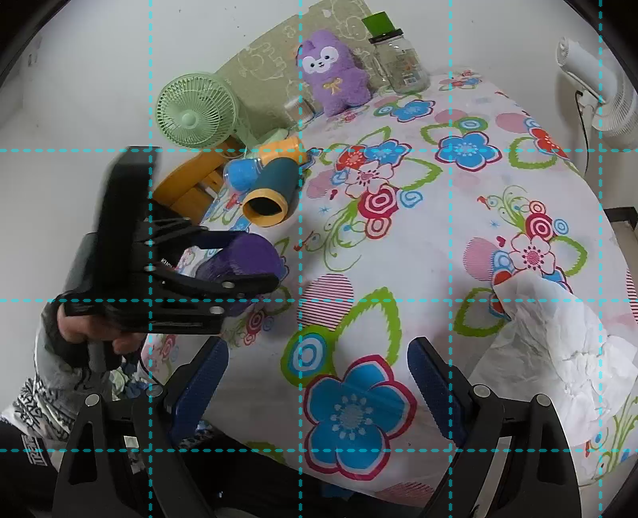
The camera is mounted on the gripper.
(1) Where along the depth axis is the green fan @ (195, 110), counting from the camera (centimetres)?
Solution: 41.4
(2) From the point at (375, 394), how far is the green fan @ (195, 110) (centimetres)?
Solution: 60.8
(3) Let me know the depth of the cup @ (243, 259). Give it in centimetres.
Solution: 20.8
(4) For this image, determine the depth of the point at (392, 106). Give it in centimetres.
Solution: 37.6
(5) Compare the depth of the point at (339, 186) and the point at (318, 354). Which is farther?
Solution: point at (339, 186)
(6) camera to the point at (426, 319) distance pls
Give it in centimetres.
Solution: 16.1
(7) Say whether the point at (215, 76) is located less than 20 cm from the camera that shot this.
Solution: No
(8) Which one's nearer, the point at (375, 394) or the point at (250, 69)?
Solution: point at (375, 394)
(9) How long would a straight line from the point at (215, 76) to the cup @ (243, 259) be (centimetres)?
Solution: 48.2
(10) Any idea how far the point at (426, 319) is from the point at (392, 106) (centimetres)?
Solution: 42.0
